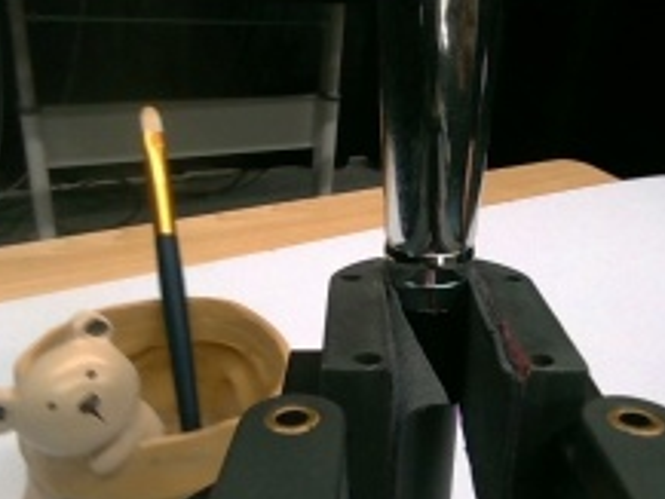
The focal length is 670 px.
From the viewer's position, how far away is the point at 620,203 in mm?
535

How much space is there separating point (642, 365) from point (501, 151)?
129.2cm

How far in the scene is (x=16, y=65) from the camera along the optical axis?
1.414m

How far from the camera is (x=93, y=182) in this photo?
6.678 feet

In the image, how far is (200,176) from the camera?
2.114m

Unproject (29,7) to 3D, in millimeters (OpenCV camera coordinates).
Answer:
(-620, -495, 1412)

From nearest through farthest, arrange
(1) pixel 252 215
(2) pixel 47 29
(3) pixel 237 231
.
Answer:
(3) pixel 237 231
(1) pixel 252 215
(2) pixel 47 29

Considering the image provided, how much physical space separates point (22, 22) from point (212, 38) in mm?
430

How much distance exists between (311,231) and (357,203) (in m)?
0.072

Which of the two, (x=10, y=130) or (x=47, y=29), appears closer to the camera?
(x=47, y=29)

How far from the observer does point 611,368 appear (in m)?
0.336

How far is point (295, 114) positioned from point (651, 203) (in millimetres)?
1375

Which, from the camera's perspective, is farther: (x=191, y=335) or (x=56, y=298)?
(x=56, y=298)

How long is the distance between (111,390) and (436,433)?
8.9 centimetres

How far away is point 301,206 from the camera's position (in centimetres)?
51.1

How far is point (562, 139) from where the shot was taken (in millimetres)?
1493

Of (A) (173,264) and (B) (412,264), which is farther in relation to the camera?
(A) (173,264)

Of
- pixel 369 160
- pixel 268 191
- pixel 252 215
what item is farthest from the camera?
pixel 369 160

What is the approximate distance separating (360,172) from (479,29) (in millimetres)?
2363

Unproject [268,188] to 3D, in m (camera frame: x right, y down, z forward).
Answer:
(-0.202, -0.193, 2.146)

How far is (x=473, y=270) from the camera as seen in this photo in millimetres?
88

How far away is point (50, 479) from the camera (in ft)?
0.542

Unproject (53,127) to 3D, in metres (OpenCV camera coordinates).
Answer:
(-0.628, -0.275, 1.544)
